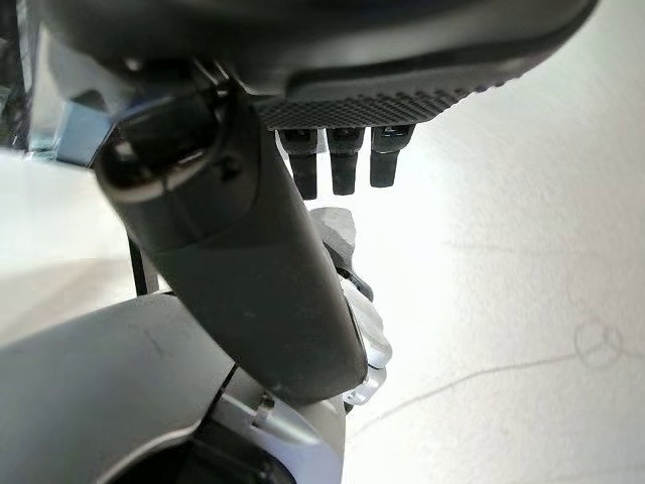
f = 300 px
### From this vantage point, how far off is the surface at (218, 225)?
~2.3 inches

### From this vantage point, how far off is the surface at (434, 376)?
~25.7 inches

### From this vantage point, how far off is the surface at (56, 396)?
~3.3 inches

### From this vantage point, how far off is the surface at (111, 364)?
~3.8 inches

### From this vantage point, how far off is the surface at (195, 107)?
~2.0 inches

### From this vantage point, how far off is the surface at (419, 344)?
~25.8 inches

